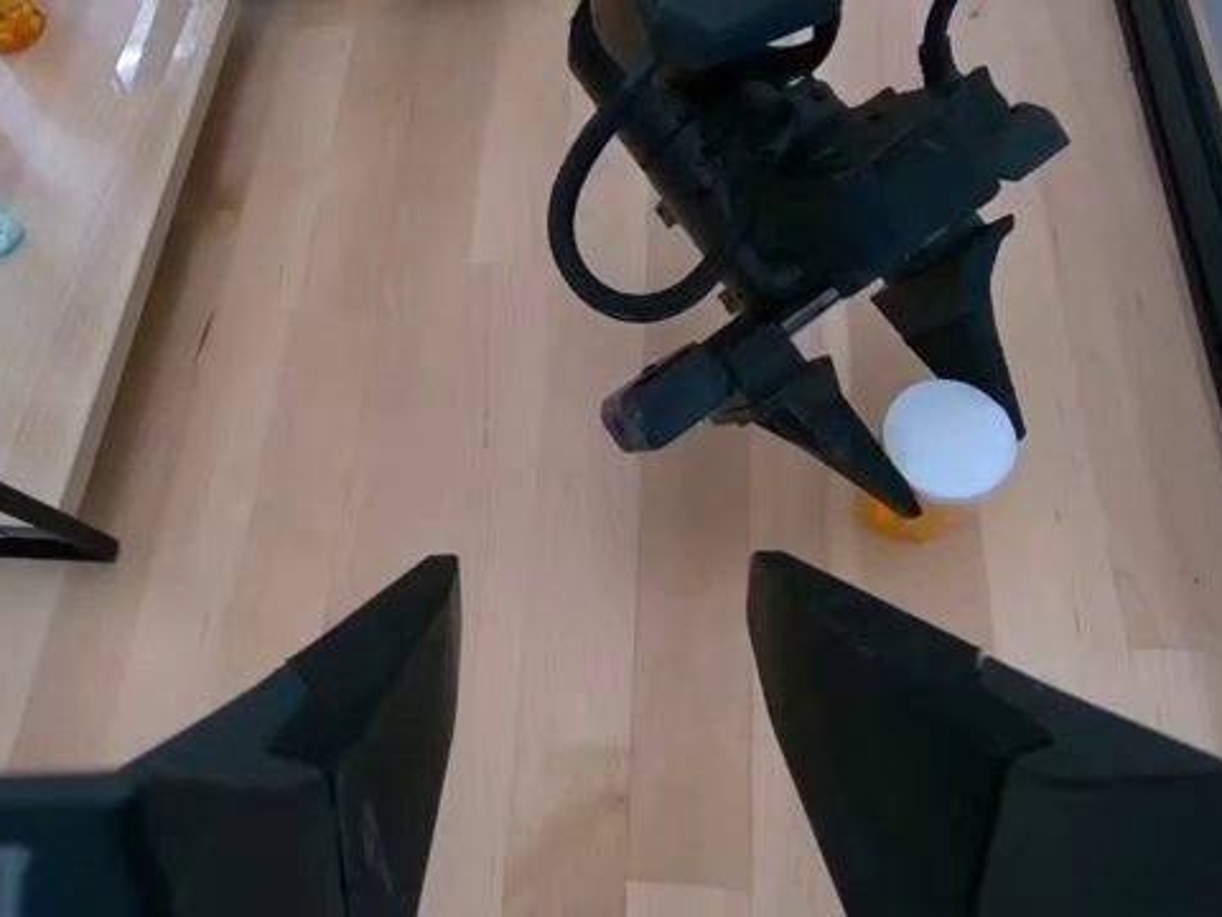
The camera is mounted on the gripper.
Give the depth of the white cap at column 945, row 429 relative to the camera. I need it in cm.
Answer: ~29 centimetres
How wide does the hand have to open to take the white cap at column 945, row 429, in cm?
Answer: ~5 centimetres
